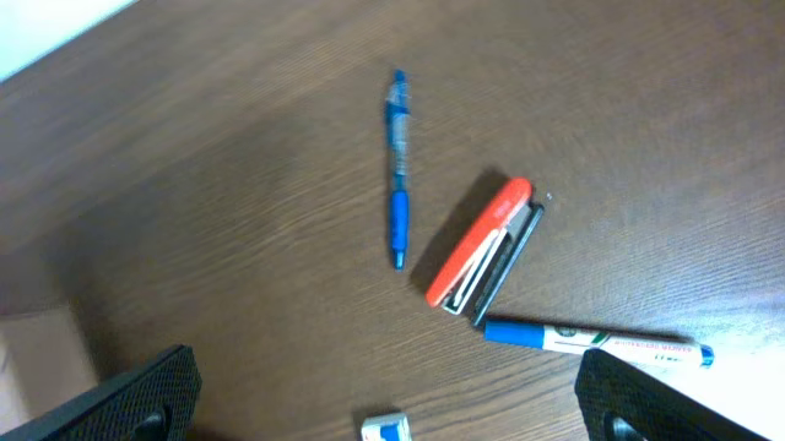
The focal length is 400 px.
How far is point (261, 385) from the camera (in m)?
0.306
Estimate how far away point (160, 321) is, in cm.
32.3
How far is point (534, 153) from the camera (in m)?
0.277
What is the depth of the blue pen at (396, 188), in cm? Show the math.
Real span ~ 14.5 cm
Edge pixels: (396, 70), (396, 270)
Span in the image = 270 - 70 = 200 px
Depth = focal length * real span / span in the image = 400 * 14.5 / 200 = 29.0 cm
